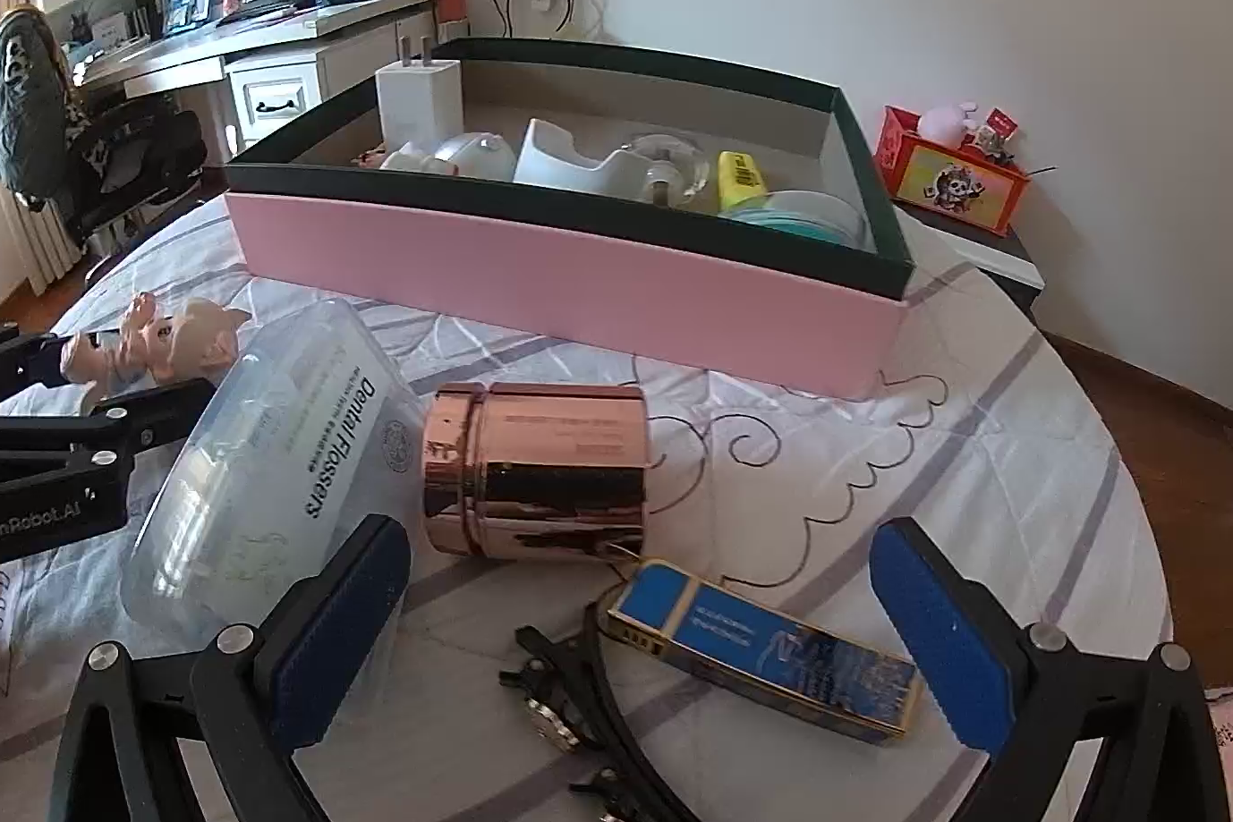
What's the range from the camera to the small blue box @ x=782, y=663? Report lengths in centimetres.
11.1 centimetres.
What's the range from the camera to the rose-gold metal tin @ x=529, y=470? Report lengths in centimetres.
11.8 centimetres.
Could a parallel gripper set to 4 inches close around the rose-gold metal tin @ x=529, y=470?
Yes.
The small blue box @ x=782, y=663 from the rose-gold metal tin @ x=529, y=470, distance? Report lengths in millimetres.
73 millimetres.
